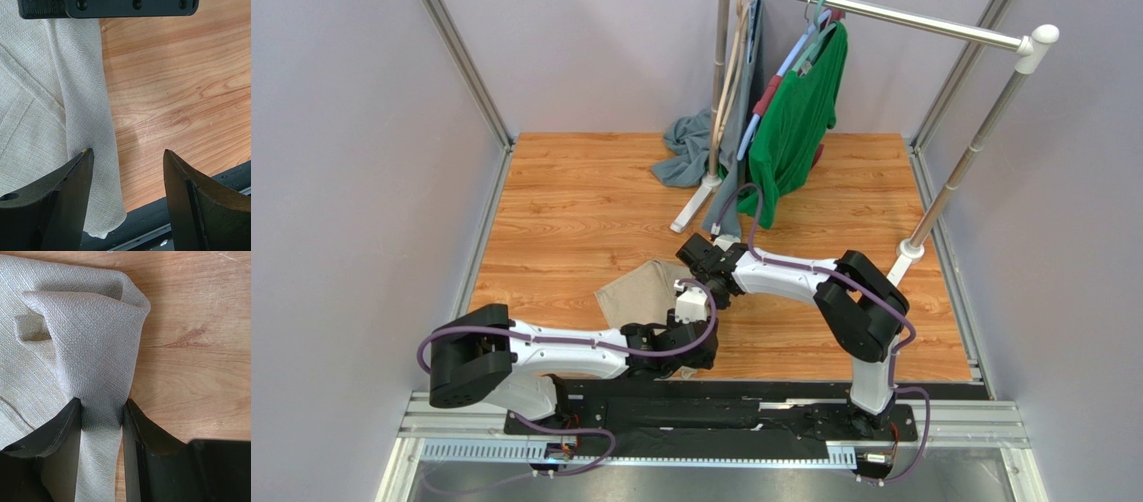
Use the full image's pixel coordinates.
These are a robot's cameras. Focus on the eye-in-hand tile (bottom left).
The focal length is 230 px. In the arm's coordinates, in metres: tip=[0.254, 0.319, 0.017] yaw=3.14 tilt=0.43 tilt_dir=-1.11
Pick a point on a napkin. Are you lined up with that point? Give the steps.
Napkin: pixel (100, 357)
Where the gripper would land: (99, 404)
Error right in the image ~ 0.004 m
Error up in the image ~ 0.039 m
Image right, in the arm's axes = (cos(yaw), sin(yaw)) = (cos(3.14), sin(3.14)) = (-1.000, 0.002)
Image up, in the arm's axes = (-sin(yaw), cos(yaw)) = (-0.002, -1.000)
Move = error right * image right + error up * image up = 0.004 * (-1.000, 0.002) + 0.039 * (-0.002, -1.000) = (-0.004, -0.039) m
Target = tip + move = (0.254, 0.319) + (-0.004, -0.039) = (0.250, 0.280) m
Distance to move = sqrt((-0.004)**2 + (-0.039)**2) = 0.039 m
Lined up (within 0.02 m)? 0.039 >= 0.02, so no
